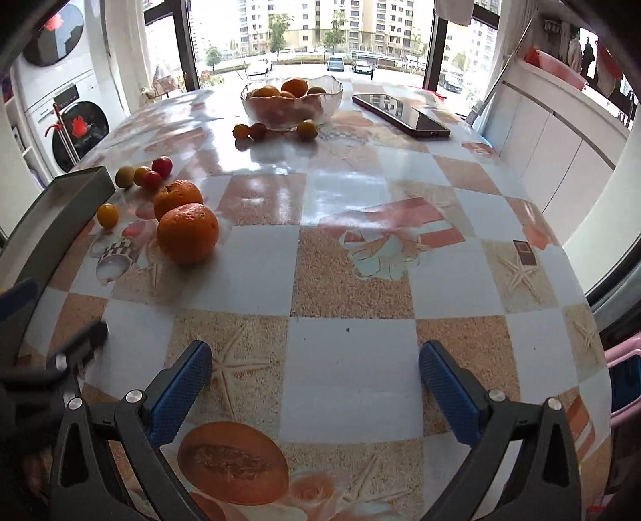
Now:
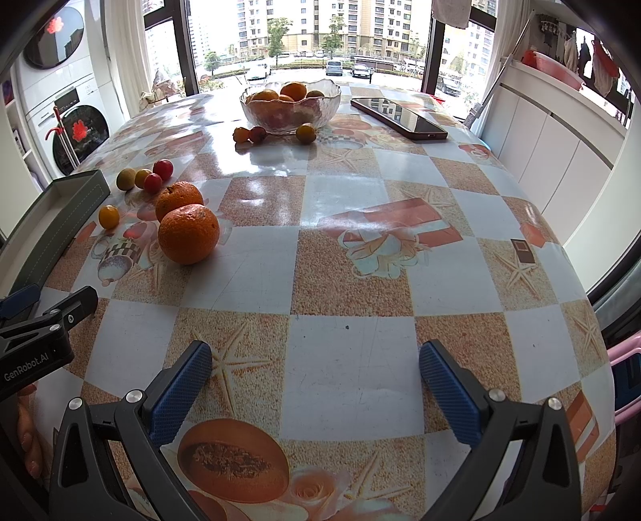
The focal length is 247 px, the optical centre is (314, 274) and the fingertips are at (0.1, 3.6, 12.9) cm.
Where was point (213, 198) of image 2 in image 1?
[213, 196]
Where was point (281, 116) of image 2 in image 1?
[281, 112]
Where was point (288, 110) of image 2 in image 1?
[289, 106]
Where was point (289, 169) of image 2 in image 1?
[290, 166]
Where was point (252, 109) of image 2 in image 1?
[253, 105]
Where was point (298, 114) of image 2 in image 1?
[299, 110]
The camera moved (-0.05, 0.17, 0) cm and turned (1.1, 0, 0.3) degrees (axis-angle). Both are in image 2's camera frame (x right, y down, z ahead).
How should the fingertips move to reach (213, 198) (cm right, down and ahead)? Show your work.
Same point in image 1: (213, 196)
Lens distortion: small
Corrected for the turn = (213, 196) rotated by (-1.1, 0, -0.3) degrees = (213, 202)
Parallax in y = 202 − 198 = 4 px, too small to triangulate
Depth ≈ 18.3 cm
Right of the camera ≈ -8.2 cm
Down from the camera ≈ -6.2 cm
From the fingertips = (right, down, depth) − fingertips = (-8.2, -6.2, 18.3) − (0.1, 3.6, 12.9) = (-8.3, -9.8, 5.4) cm
Would the fingertips close on that exact spot? no
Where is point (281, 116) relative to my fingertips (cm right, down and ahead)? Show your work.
Same point in image 1: (281, 112)
Lens distortion: too large to triangulate
Depth ≈ 22.1 cm
Right of the camera ≈ -3.5 cm
Down from the camera ≈ -16.7 cm
From the fingertips = (right, down, depth) − fingertips = (-3.5, -16.7, 22.1) − (0.1, 3.6, 12.9) = (-3.6, -20.3, 9.2) cm
Would the fingertips close on that exact spot? no
